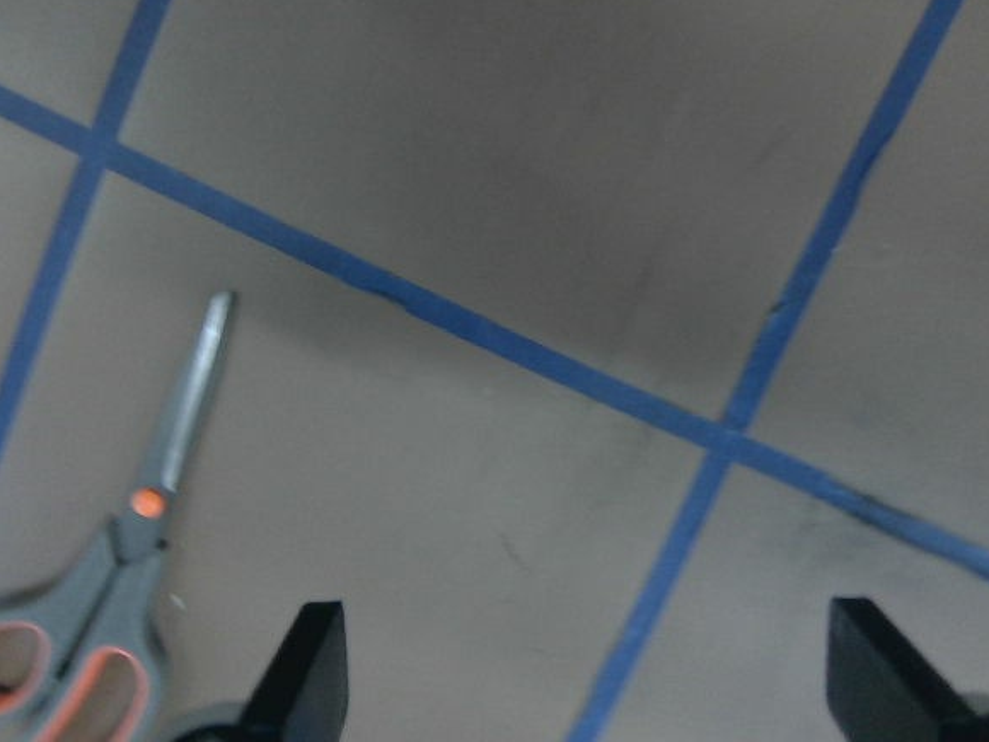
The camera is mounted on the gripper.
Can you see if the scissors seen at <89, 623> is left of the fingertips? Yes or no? yes
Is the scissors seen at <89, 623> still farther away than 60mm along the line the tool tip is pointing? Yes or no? yes
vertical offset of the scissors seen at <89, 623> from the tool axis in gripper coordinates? 62mm down
